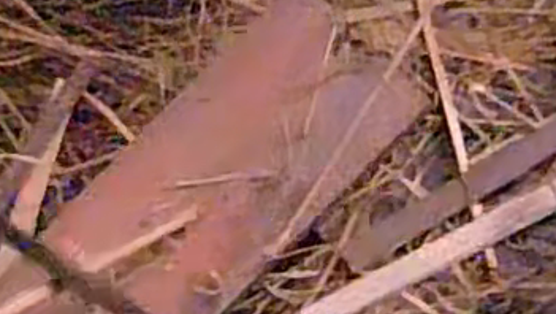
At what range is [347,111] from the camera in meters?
0.628

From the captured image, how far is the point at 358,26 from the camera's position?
0.731 metres

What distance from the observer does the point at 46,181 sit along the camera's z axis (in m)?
0.684

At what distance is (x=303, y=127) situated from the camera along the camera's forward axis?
2.070 feet

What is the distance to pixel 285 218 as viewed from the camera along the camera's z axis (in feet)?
2.030

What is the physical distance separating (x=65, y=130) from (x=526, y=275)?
0.347m

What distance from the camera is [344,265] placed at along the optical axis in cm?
66.5

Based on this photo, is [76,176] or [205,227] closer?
[205,227]

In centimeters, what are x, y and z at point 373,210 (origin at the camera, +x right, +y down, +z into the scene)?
(6.8, 3.8, 67.9)

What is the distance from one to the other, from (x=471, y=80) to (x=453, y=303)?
0.171 m

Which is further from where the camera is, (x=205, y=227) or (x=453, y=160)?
(x=453, y=160)

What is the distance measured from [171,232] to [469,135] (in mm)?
240

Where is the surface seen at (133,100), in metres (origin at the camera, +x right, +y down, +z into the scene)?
(-0.109, -0.042, 0.716)

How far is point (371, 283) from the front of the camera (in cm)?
66.3

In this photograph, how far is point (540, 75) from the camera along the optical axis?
2.355 ft

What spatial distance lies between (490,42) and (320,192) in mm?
205

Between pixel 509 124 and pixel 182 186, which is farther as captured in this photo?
pixel 509 124

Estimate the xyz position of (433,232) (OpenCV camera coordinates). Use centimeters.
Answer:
(11.0, 5.3, 67.3)

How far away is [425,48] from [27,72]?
29.7cm

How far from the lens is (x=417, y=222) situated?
2.219 ft

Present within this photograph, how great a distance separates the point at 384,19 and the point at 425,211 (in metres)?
0.156
